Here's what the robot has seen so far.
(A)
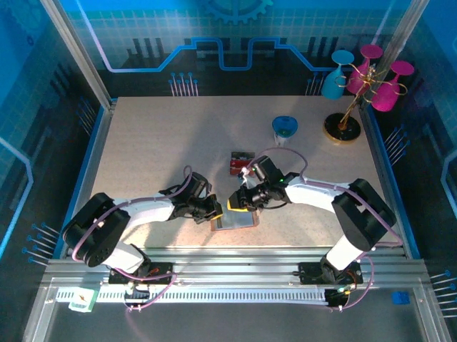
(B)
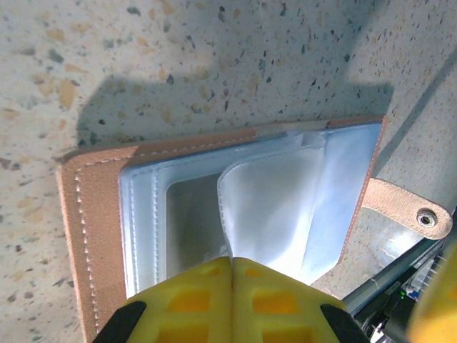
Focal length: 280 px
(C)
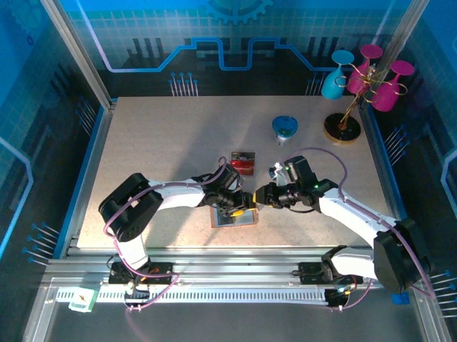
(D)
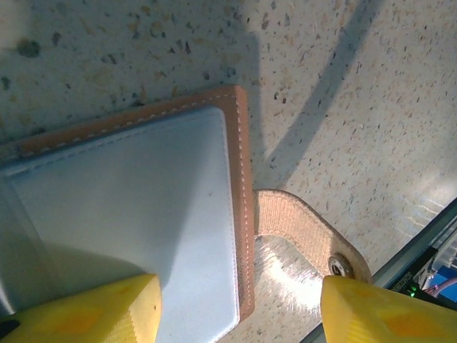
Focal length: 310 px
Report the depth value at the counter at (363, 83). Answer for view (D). Roughly 6 inches.
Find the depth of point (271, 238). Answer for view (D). Roughly 5 inches from the viewpoint.
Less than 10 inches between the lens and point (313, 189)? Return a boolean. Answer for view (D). true
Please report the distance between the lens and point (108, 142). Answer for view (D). Roughly 3 inches.
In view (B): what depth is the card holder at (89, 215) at 3 inches or so.
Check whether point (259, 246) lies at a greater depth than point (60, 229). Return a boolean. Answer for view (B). true
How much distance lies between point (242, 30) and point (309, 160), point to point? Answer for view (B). Just about 2 inches.
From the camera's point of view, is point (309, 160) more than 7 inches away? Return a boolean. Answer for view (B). false
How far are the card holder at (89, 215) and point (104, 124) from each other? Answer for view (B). That's roughly 1 inch.
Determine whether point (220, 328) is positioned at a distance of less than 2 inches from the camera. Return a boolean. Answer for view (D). false
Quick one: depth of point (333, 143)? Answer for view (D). I'd estimate 6 inches.
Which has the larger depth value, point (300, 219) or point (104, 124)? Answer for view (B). Point (300, 219) is further away.
